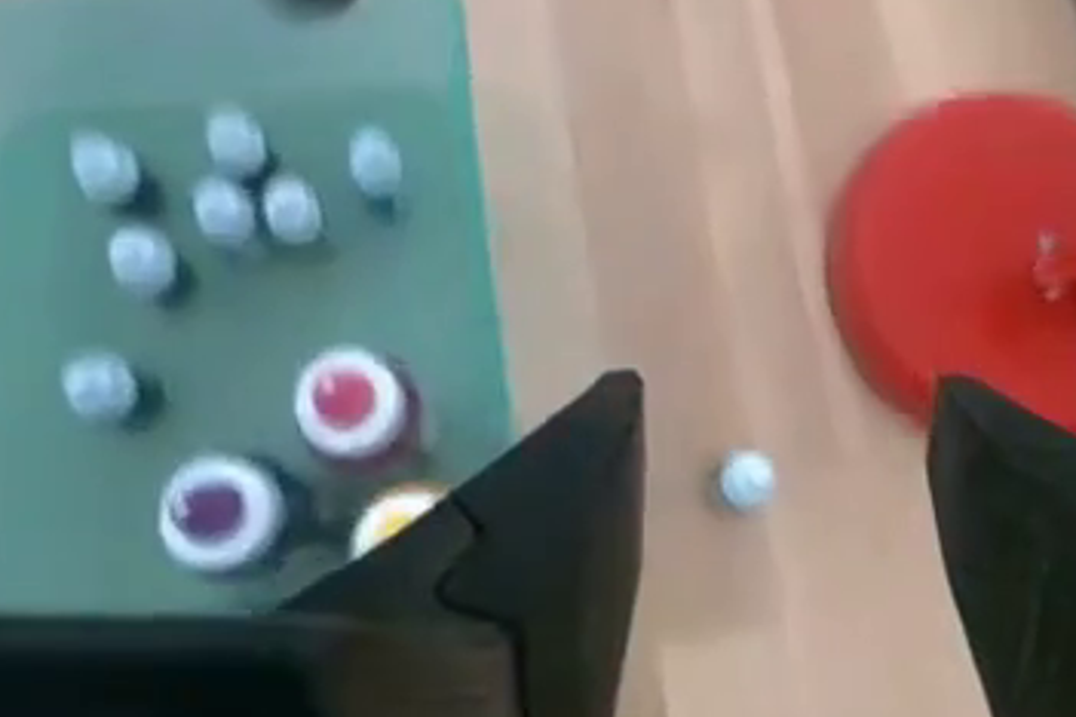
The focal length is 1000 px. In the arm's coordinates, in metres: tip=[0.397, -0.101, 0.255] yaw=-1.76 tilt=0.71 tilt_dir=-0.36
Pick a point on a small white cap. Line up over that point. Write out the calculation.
Small white cap: at (295, 216)
Where the gripper would land: (612, 573)
Error right in the image ≈ -0.113 m
Error up in the image ≈ 0.112 m
Image right, in the arm's axes = (cos(yaw), sin(yaw)) = (cos(-1.76), sin(-1.76)) = (-0.188, -0.982)
Image up, in the arm's axes = (-sin(yaw), cos(yaw)) = (0.982, -0.188)
Move = error right · image right + error up · image up = -0.113 · (-0.188, -0.982) + 0.112 · (0.982, -0.188) = (0.131, 0.090) m
New position = tip + move = (0.397, -0.101) + (0.131, 0.090) = (0.528, -0.011) m
Distance to move = √(0.131² + 0.090²) = 0.159 m
Lined up to begin with (within 0.02 m)? 0.159 ≥ 0.02, so no
